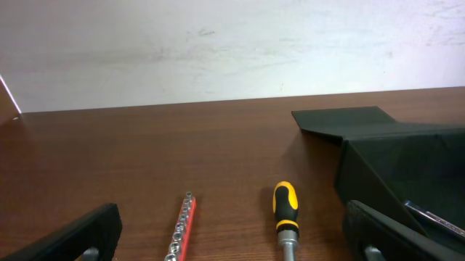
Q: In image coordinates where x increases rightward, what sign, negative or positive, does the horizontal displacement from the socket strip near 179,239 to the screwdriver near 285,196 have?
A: Positive.
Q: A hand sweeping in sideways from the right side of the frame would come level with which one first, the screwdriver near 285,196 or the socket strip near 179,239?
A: The screwdriver.
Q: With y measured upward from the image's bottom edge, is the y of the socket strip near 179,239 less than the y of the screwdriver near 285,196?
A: Yes.
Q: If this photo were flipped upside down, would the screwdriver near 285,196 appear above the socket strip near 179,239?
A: No.
